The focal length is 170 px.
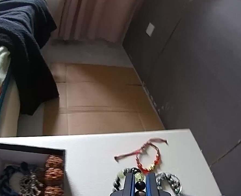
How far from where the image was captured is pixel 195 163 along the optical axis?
0.946ft

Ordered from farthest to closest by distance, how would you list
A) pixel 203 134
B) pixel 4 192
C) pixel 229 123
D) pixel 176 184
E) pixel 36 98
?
pixel 36 98 > pixel 203 134 > pixel 229 123 > pixel 176 184 > pixel 4 192

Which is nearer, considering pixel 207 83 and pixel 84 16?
pixel 207 83

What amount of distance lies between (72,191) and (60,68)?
106.2cm

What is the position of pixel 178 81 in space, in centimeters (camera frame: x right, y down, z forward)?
(31.8, -10.0, 89.8)

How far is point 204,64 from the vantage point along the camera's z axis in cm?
72.6

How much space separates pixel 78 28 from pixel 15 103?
0.999 metres

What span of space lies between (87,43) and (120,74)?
518 mm

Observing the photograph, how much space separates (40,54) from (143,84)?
0.793 m

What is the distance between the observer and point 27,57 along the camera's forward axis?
55.3 centimetres

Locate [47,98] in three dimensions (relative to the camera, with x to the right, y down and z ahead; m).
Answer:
(-0.399, -0.015, 0.855)

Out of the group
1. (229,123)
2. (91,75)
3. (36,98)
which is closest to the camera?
(229,123)

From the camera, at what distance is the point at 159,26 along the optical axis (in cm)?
109.0

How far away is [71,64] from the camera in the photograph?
3.975 ft

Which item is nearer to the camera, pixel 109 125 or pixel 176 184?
pixel 176 184

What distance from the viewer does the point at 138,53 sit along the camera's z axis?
134.7 cm

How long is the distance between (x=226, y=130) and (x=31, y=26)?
1019 mm

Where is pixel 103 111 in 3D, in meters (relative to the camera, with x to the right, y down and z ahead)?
(-0.096, 0.077, 0.940)

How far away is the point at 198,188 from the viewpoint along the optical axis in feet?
0.808

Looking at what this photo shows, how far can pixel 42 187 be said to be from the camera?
17.2cm

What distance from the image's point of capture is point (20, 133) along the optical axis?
695mm

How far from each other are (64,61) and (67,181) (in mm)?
1147

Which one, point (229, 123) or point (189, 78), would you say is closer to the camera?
point (229, 123)
